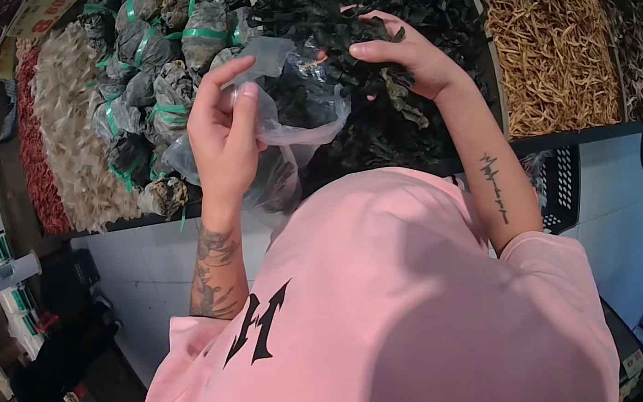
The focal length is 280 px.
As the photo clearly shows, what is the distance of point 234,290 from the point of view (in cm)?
33.1

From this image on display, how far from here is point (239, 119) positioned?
22.5cm

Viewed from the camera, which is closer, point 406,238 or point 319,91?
point 406,238

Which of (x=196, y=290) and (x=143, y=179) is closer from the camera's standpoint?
(x=196, y=290)

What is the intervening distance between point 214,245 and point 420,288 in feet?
0.68

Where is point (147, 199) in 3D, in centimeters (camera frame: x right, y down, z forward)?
(-36.0, -0.3, 50.6)

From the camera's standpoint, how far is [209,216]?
0.857 feet

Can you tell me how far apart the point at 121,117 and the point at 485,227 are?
0.68 meters

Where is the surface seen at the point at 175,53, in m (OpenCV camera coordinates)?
(-0.239, -0.251, 0.380)

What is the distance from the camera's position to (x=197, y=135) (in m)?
0.22

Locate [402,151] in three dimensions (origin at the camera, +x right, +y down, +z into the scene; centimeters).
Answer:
(14.4, -8.7, 47.8)

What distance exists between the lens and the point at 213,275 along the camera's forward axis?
0.991 ft

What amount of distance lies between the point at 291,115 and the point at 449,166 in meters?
0.29

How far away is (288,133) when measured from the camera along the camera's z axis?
26.7 centimetres

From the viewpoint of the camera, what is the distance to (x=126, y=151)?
0.44 m

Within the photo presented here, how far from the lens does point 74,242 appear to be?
81.60 inches

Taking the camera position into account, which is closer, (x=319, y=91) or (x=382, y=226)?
(x=382, y=226)

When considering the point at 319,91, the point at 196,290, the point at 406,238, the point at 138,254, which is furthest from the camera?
the point at 138,254

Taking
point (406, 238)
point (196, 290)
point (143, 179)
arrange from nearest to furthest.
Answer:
point (406, 238) → point (196, 290) → point (143, 179)

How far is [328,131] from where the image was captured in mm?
304

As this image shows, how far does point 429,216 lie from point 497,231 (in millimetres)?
107

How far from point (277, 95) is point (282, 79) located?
2.8 cm

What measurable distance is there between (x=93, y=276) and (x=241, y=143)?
9.511ft
